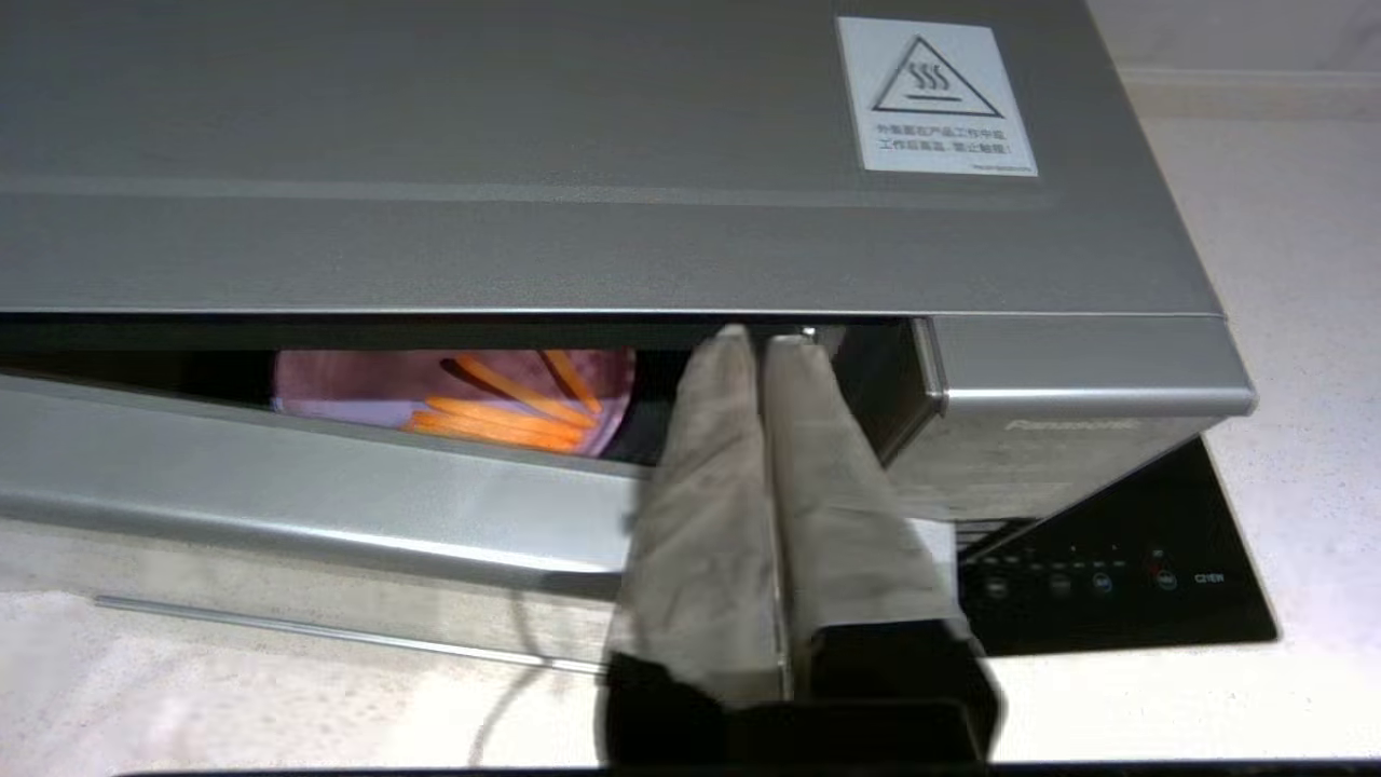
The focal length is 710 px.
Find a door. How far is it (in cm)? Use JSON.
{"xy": [324, 485], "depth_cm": 18.5}
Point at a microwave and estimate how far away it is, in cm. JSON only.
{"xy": [539, 161], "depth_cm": 23.2}
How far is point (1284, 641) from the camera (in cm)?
47.0
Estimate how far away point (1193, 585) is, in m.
0.479
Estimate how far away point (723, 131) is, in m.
0.243
